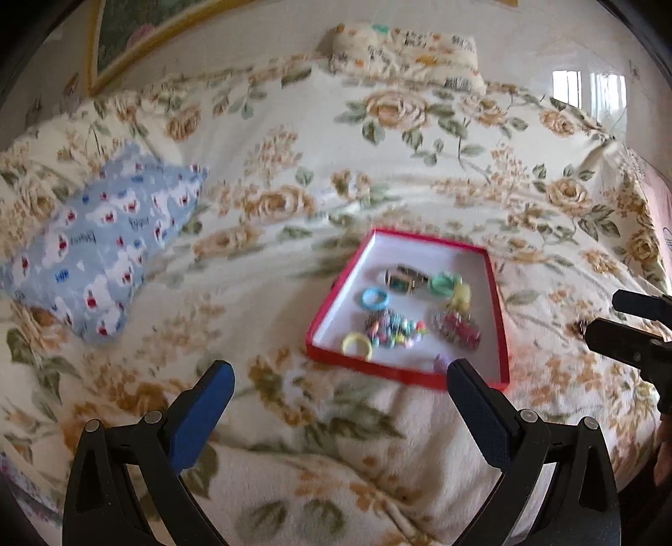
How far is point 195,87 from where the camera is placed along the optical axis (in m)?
0.571

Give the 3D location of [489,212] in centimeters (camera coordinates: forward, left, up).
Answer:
(56.4, -37.5, 19.3)

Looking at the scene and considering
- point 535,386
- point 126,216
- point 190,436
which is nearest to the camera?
point 190,436

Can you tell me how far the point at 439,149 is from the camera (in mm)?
576

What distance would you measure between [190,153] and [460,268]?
77.0 centimetres

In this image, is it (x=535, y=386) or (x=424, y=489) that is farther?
(x=535, y=386)

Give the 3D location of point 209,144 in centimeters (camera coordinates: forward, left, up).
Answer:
(58.7, 37.5, 40.8)

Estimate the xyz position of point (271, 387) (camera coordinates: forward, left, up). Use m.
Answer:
(0.259, 0.075, -0.106)

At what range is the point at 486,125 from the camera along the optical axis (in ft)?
1.759

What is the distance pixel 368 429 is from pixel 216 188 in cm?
67.3

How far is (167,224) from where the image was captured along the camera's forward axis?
524mm

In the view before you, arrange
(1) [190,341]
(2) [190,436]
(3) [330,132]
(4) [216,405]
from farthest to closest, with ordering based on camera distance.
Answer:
(3) [330,132], (1) [190,341], (4) [216,405], (2) [190,436]

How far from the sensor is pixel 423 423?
21.5 cm

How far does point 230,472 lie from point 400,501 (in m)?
0.148

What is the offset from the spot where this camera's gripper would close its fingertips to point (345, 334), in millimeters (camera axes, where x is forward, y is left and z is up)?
(175, -6, -20)

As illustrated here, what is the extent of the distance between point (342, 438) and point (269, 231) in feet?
1.505

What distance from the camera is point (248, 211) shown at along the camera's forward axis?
60.1cm

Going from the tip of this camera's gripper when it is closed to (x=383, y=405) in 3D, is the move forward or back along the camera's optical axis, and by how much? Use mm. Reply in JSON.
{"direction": "forward", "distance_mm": 107}

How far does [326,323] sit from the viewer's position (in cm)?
31.7

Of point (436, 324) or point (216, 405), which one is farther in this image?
point (436, 324)

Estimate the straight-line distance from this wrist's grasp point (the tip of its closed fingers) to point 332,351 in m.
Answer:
0.131

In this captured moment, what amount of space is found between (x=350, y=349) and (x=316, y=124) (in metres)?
0.552

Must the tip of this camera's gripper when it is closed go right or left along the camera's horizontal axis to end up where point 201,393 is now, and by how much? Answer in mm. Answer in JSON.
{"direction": "left", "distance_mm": 51}

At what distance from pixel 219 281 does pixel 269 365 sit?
0.226m

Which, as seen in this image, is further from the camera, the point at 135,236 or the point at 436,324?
the point at 135,236

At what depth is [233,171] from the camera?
1.969 feet

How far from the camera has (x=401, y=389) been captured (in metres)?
0.248
